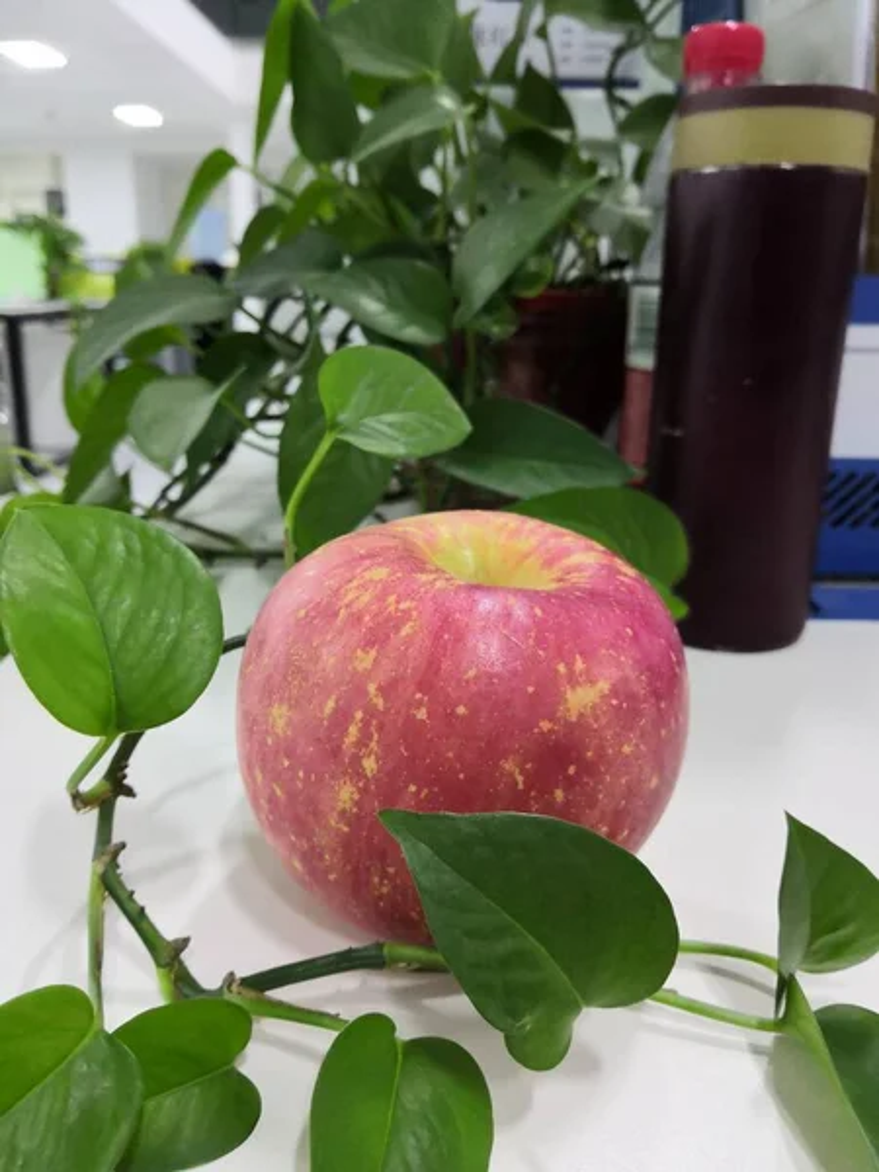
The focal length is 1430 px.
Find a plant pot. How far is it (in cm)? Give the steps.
Location: (569, 352)
Endpoints: (555, 409), (590, 286)
Span in the image = sqrt((590 - 555)**2 + (409 - 286)**2) = 128 px
True span ~ 5.6 cm
Distance from the camera = focal length * true span / span in the image = 1430 * 5.6 / 128 = 62.6 cm
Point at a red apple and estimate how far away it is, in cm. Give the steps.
Location: (454, 696)
Endpoints: (243, 758), (676, 633)
Span in the image = sqrt((676 - 243)**2 + (758 - 633)**2) = 451 px
True span ~ 9.1 cm
Distance from the camera = focal length * true span / span in the image = 1430 * 9.1 / 451 = 28.9 cm
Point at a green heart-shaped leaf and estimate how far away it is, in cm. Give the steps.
Location: (538, 920)
Endpoints: (381, 815), (651, 995)
Span in the image = sqrt((651 - 381)**2 + (995 - 815)**2) = 324 px
True span ~ 5.4 cm
Distance from the camera = focal length * true span / span in the image = 1430 * 5.4 / 324 = 23.8 cm
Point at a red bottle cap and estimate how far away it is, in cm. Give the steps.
Location: (723, 49)
Endpoints: (684, 53), (764, 45)
Span in the image = sqrt((764 - 684)**2 + (53 - 45)**2) = 80 px
True span ~ 2.6 cm
Distance from the camera = focal length * true span / span in the image = 1430 * 2.6 / 80 = 46.5 cm
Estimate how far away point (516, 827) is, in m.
0.235
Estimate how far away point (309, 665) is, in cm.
29.0
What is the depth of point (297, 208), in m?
0.549
